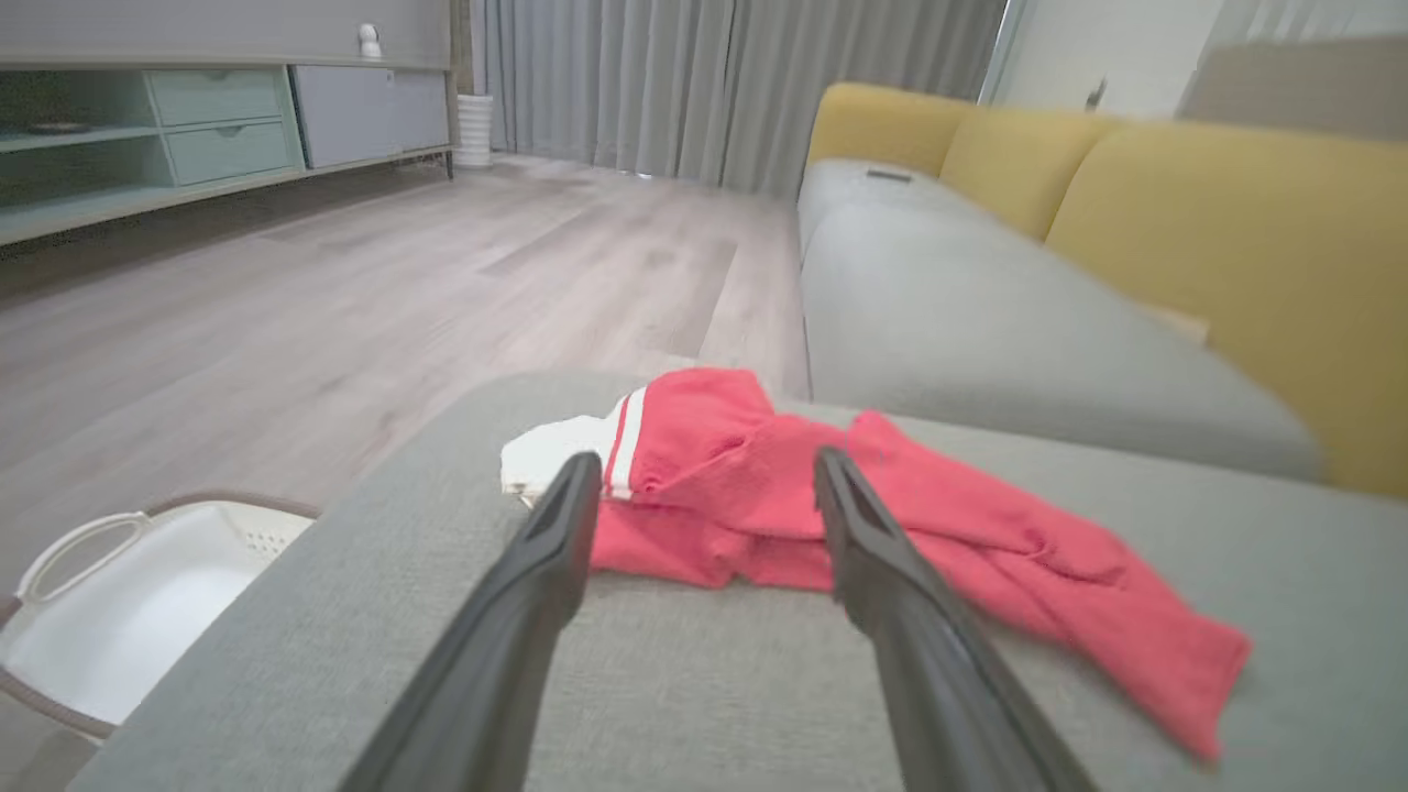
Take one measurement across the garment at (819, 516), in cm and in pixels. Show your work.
Physical size: about 36.3 cm
Opposite edges: (537, 428), (1250, 650)
Size in pixels = sqrt((1250 - 537)^2 + (650 - 428)^2) = 747 px
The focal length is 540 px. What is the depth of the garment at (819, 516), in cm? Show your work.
Depth = focal length * physical size / size in pixels = 540 * 36.3 / 747 = 26.2 cm
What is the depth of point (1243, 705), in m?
0.23
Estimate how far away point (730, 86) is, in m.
3.21
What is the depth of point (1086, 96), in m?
1.93
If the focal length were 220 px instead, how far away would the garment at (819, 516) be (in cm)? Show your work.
Depth = focal length * physical size / size in pixels = 220 * 36.3 / 747 = 10.7 cm
